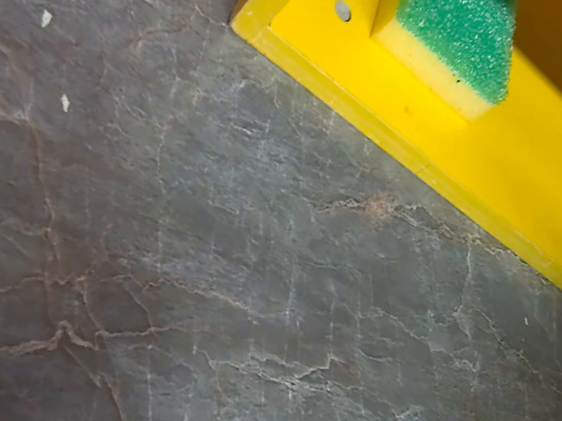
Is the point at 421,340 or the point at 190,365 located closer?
the point at 190,365

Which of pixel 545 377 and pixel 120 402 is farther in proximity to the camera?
pixel 545 377

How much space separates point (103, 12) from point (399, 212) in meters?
0.153

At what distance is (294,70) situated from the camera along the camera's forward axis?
242mm

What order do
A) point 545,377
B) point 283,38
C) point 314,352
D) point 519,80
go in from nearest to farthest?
point 314,352
point 283,38
point 545,377
point 519,80

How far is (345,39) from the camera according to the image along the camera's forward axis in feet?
0.834

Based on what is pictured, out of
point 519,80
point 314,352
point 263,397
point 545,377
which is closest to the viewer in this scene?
point 263,397

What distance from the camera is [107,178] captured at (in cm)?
17.9

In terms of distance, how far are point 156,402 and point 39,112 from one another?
0.097m

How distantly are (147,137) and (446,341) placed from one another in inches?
6.32

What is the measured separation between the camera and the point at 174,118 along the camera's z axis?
0.202 meters

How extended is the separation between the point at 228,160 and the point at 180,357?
0.075 metres

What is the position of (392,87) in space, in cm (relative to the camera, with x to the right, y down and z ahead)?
(4.8, -5.1, 26.5)

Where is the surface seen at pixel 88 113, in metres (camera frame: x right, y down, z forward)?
(-0.067, -0.031, 0.182)

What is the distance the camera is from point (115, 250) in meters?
0.172

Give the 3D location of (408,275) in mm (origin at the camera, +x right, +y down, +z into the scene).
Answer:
(56, 29, 254)

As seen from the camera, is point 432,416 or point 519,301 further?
point 519,301

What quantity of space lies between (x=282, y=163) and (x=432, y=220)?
0.292 feet

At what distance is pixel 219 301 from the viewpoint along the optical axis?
0.191 metres

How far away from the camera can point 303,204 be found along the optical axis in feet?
0.748

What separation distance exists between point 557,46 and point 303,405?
0.281 metres

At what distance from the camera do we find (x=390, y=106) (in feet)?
0.854

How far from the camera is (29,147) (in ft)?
0.543
